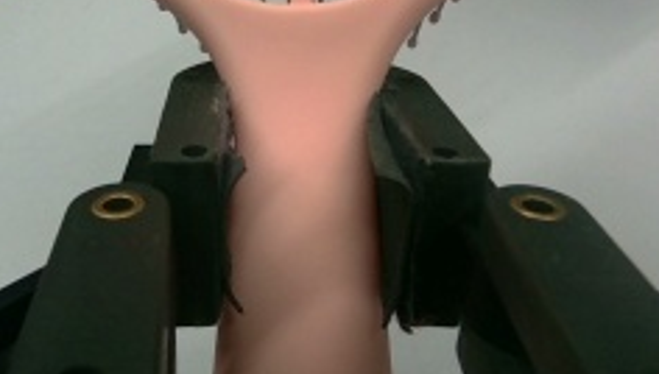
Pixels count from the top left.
Operator: how far between the brush seen at (305,68) and the spot at (266,364)
Robot: 46 mm
Operator: I want to know how far the brush seen at (305,68) is from the camera.
Robot: 98 mm
Operator: Depth to the spot at (15,168), please.
Robot: 235 mm
Operator: What distance separates the spot at (473,160) from the spot at (372,71)?
Robot: 29 mm
Operator: Looking at this photo, is the spot at (372,71) or the spot at (473,160) farther from where the picture was taken?
Robot: the spot at (372,71)
Operator: The spot at (266,364) — depth?
Robot: 84 mm
Operator: Let me check the distance from the spot at (361,277) to the spot at (15,168).
Robot: 197 mm
